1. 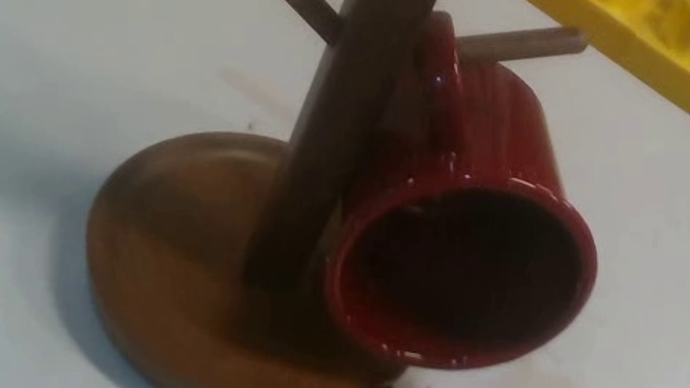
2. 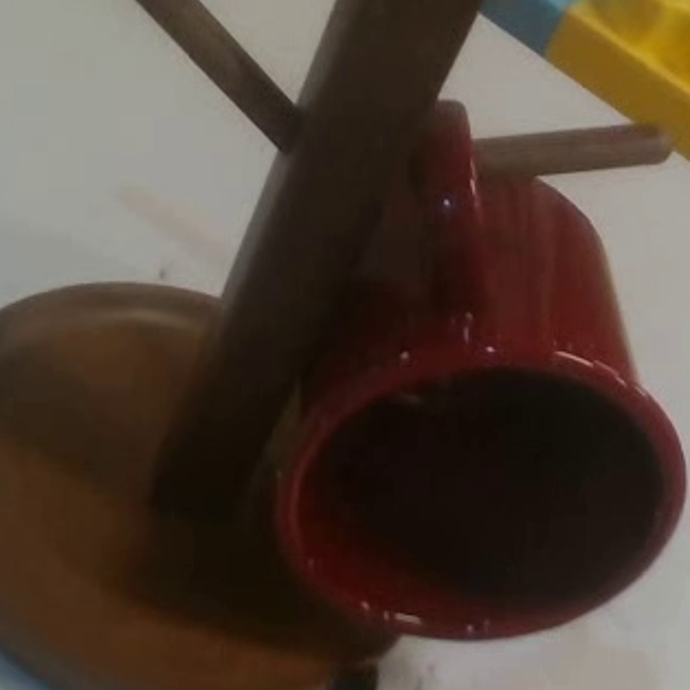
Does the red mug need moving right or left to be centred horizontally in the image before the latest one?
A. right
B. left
B

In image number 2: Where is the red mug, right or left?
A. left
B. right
B

